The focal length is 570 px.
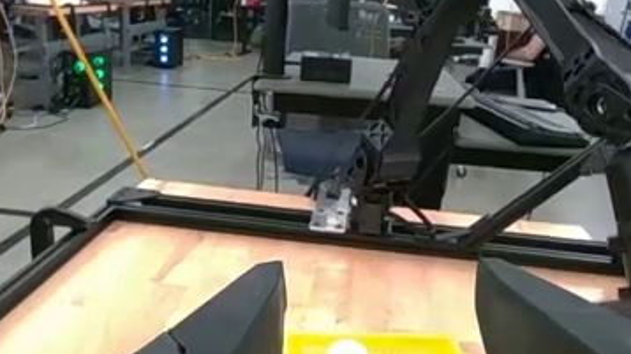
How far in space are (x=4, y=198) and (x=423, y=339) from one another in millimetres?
2909

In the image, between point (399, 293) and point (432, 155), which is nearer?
point (399, 293)

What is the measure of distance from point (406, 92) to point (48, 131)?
3.869m

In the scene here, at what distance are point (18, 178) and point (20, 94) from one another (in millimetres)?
1650

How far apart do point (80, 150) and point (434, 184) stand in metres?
3.050

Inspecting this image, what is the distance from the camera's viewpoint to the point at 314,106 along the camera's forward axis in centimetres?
119.8

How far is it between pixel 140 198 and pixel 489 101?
0.869 m

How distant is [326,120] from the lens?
3.992 feet

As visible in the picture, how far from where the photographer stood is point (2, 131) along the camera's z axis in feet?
12.864

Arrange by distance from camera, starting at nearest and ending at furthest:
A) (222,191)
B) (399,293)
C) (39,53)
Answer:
(399,293) → (222,191) → (39,53)

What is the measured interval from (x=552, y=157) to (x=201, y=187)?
0.701m

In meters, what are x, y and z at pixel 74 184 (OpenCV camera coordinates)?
(-1.319, 0.039, 3.156)

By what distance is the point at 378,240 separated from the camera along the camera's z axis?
796mm

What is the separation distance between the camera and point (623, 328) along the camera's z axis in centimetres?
7.4

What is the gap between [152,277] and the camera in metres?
0.676

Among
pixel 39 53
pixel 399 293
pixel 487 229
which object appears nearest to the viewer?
pixel 399 293

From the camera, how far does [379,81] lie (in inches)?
48.88

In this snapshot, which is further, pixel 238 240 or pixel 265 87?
pixel 265 87

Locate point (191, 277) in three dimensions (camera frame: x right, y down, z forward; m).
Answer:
(-0.148, 0.120, 0.684)

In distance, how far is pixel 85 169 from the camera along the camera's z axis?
3.347m

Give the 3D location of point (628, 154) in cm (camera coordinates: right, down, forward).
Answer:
(24.2, -1.8, 43.4)

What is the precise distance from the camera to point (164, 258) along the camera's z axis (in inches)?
28.43

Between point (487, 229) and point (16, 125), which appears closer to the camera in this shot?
point (487, 229)
